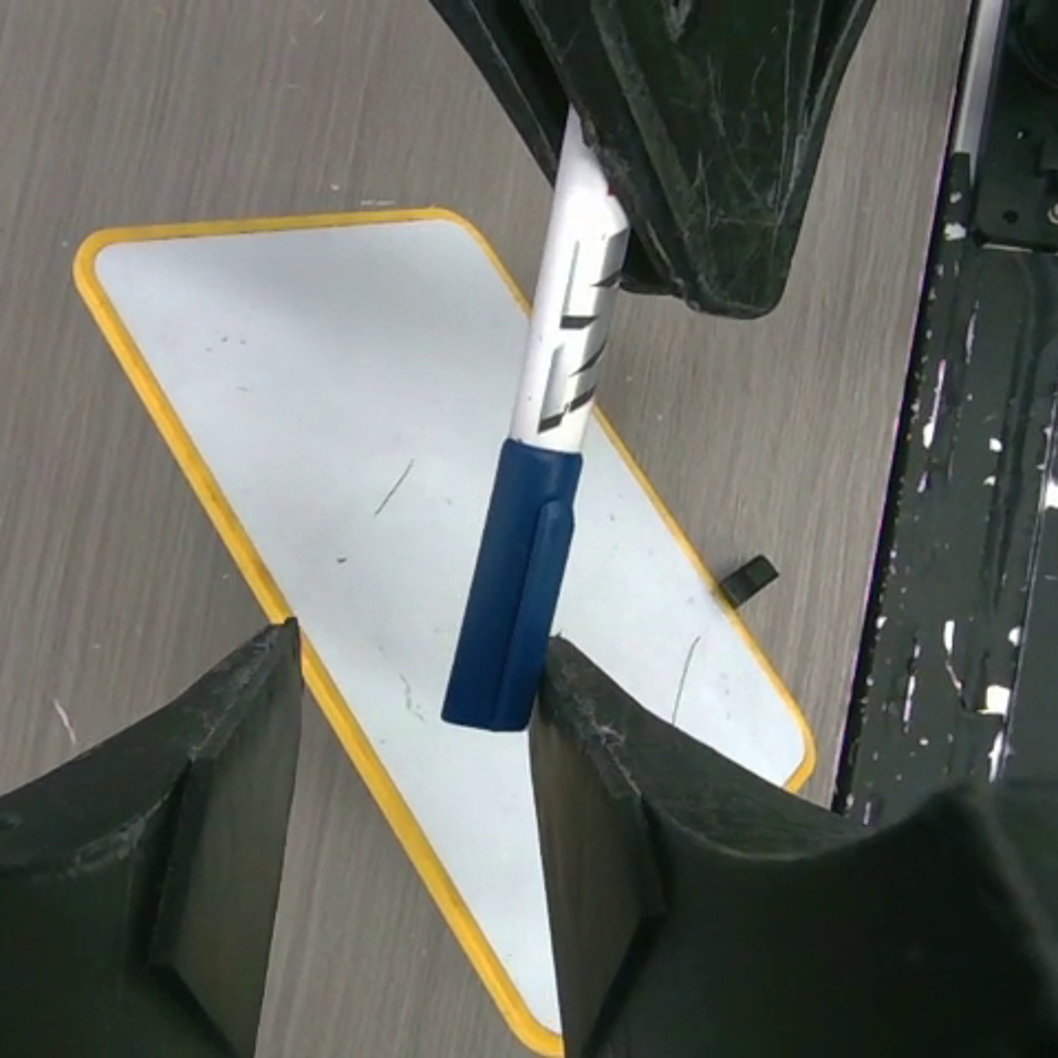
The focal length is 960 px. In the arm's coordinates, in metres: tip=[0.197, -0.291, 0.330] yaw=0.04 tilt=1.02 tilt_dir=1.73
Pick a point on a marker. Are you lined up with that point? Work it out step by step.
Marker: pixel (505, 629)
Spot straight below the gripper: (541, 661)
Gap right in the image ≈ 0.017 m (as if seen from straight overhead; perspective puts the point's pixel left of the landing spot)
Gap up in the image ≈ 0.002 m
Image right, in the arm's axes = (cos(yaw), sin(yaw)) = (cos(0.04), sin(0.04)) = (0.999, 0.040)
Image up, in the arm's axes = (-sin(yaw), cos(yaw)) = (-0.040, 0.999)
Move = gap right × image right + gap up × image up = 0.017 × (0.999, 0.040) + 0.002 × (-0.040, 0.999) = (0.017, 0.003) m
Goal = tip + move = (0.197, -0.291) + (0.017, 0.003) = (0.214, -0.288) m
Distance to move = √(0.017² + 0.003²) = 0.017 m
Lined up (within 0.02 m)? 0.017 < 0.02, so yes
